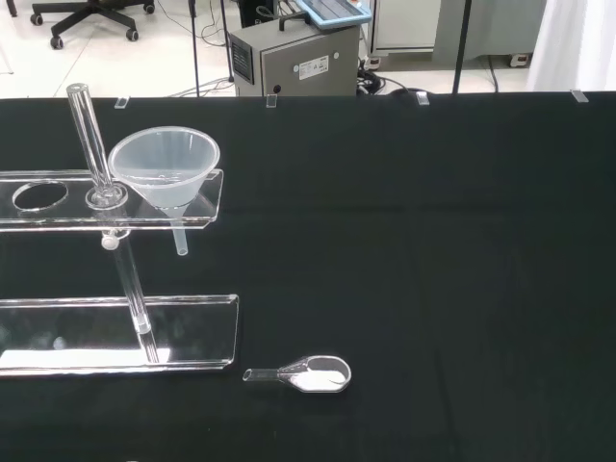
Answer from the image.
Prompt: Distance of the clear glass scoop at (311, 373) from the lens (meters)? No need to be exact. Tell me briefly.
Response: Estimated at 0.59 m.

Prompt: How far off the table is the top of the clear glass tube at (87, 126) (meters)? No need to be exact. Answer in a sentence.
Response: Its top is 0.29 m up.

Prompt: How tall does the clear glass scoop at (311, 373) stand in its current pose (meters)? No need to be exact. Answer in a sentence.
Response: It stands 0.02 m high.

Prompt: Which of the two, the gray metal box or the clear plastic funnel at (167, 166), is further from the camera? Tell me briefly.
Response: The gray metal box, I'd say.

